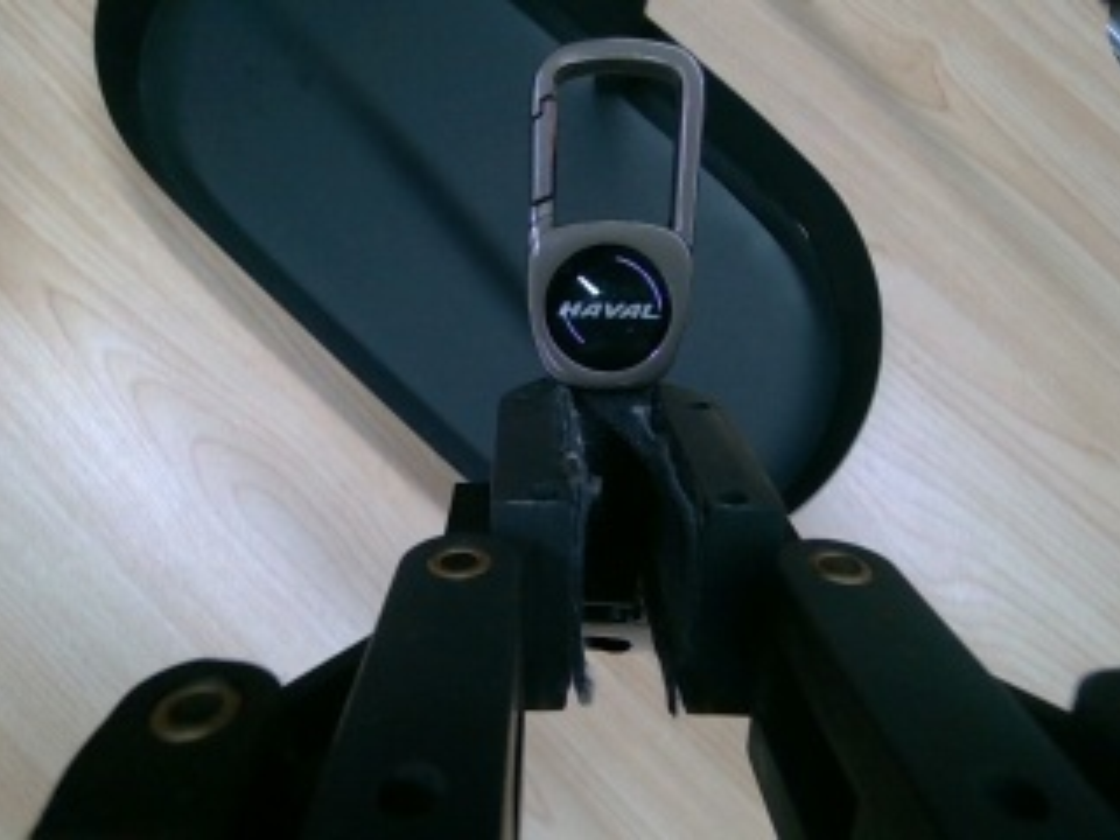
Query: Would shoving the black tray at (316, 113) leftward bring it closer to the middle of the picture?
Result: No
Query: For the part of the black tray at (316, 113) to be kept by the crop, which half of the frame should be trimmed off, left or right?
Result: Right
